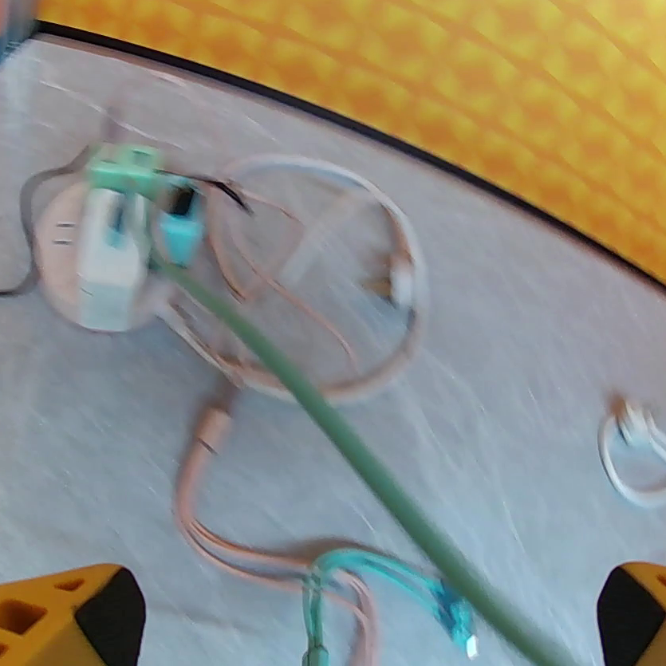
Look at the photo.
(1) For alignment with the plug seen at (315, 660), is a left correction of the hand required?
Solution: Yes
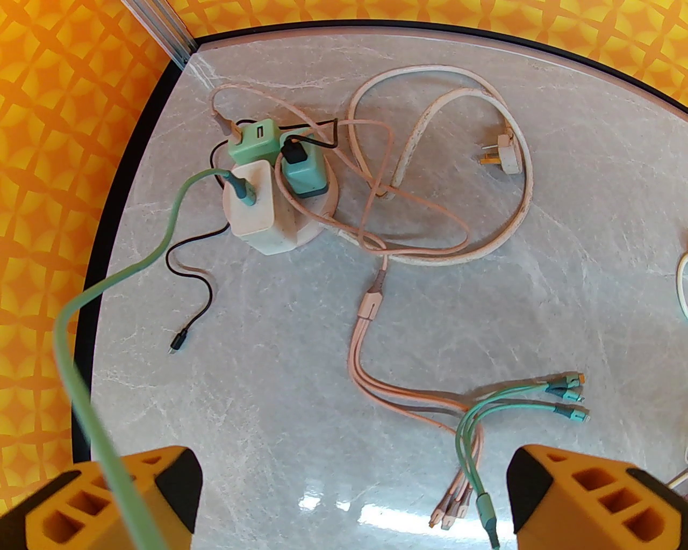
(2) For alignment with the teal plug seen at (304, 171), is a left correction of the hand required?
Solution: Yes
